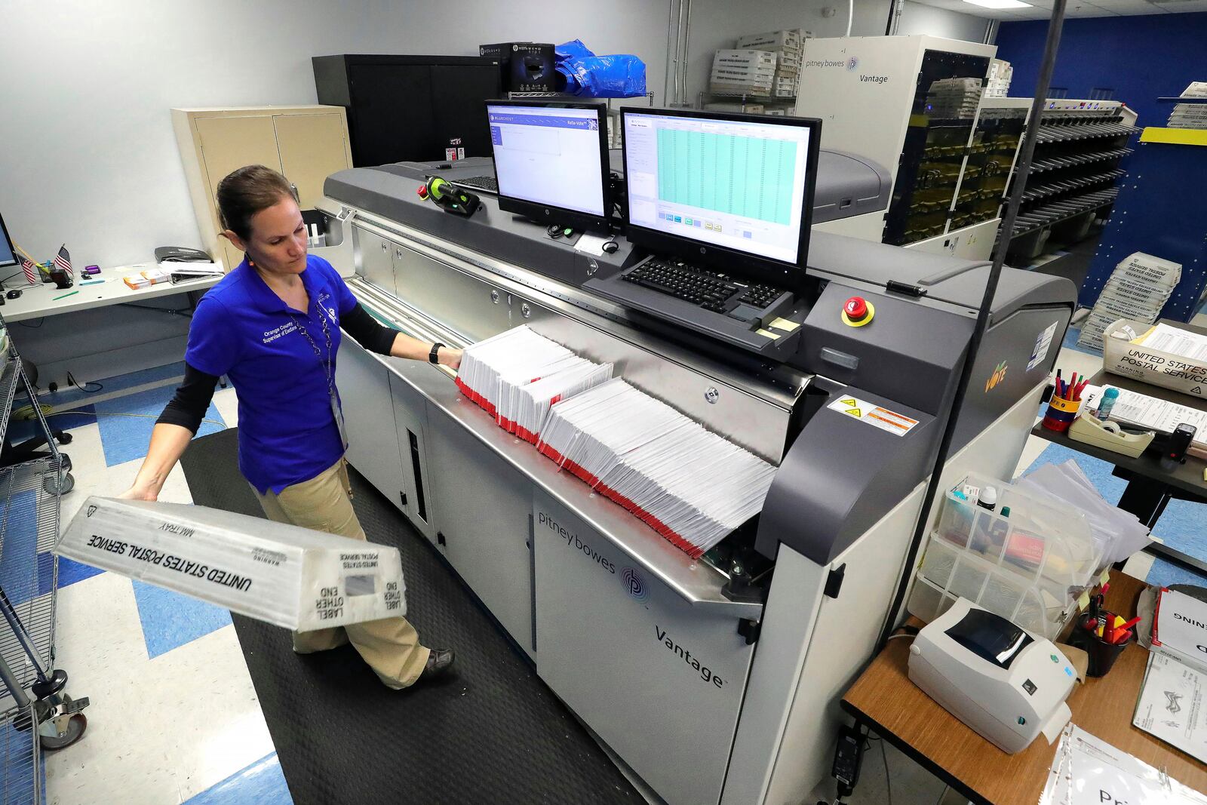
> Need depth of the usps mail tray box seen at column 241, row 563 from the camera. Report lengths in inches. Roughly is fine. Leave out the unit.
48
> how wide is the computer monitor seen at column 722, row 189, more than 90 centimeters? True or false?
False
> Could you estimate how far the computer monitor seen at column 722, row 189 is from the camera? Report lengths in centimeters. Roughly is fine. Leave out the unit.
169
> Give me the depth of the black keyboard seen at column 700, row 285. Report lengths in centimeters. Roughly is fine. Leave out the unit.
179
